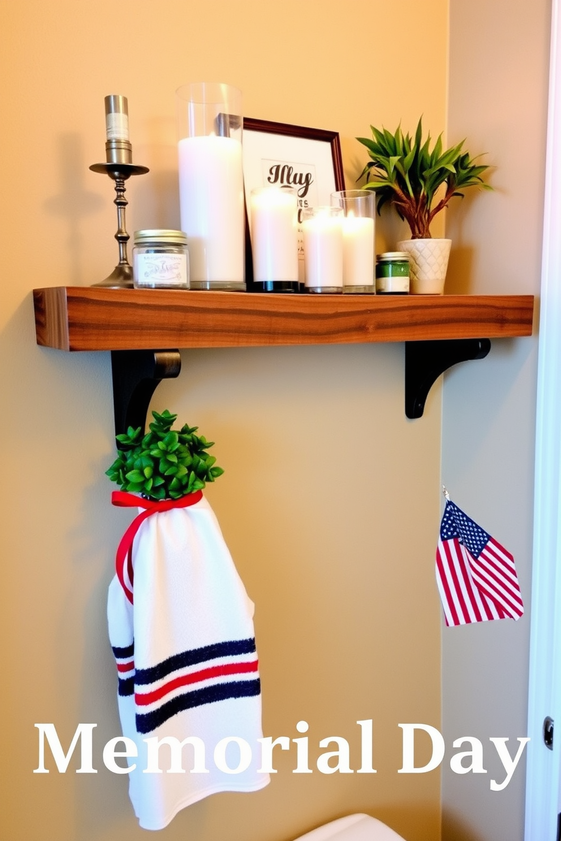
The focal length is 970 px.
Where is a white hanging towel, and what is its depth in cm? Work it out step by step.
Position in the image: (183, 660)
Opposite edges: (171, 501), (193, 801)
Apparent size = √((193 − 171)² + (801 − 501)²) = 301 px
Actual size ≈ 36.0 cm
Distance from the camera = focal length × actual size / apparent size = 970 × 36.0 / 301 = 116.0 cm
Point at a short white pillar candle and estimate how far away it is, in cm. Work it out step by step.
Position in the image: (274, 234)
Opposite edges: (272, 187), (276, 281)
Apparent size = √((276 − 272)² + (281 − 187)²) = 94 px
Actual size ≈ 11.2 cm
Distance from the camera = focal length × actual size / apparent size = 970 × 11.2 / 94 = 115.6 cm
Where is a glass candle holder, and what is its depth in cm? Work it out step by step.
Position in the image: (212, 183)
Opposite edges: (207, 82), (219, 287)
Apparent size = √((219 − 207)² + (287 − 82)²) = 205 px
Actual size ≈ 23.8 cm
Distance from the camera = focal length × actual size / apparent size = 970 × 23.8 / 205 = 112.6 cm
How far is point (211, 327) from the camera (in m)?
1.07
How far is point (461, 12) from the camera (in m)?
1.40
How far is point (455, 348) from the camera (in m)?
1.37
